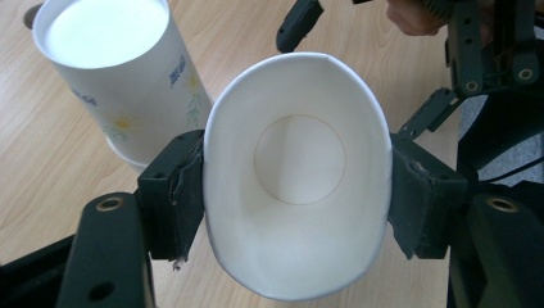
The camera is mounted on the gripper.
Q: Determine the distance from the surface at 245,119 to the surface at 149,158.
A: 0.090 m
Q: camera to the surface at 399,51 distance pls
A: 0.353 m
Q: how far is it the surface at 361,255 to the cup at pixel 298,186
A: 0.037 m
Q: Can you tell if the surface at 149,158 is closer to the camera than the cup at pixel 298,186?
A: no
Q: Checking: how far is the surface at 245,119 from my camera right now?
A: 0.102 m
